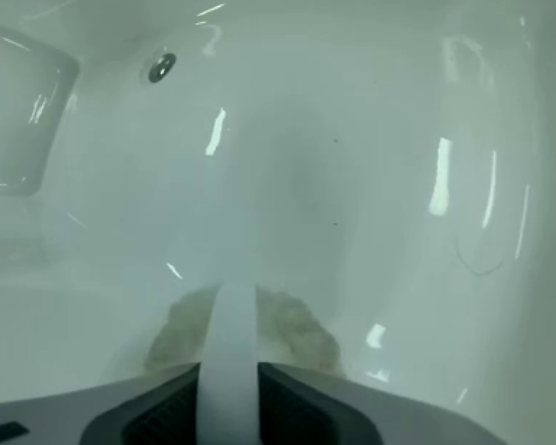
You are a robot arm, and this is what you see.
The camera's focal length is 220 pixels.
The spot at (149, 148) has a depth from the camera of 31.0 centimetres.
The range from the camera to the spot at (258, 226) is 23.5 centimetres.
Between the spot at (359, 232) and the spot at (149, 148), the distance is 32.3 centimetres.
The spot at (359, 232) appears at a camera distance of 20.5 centimetres.
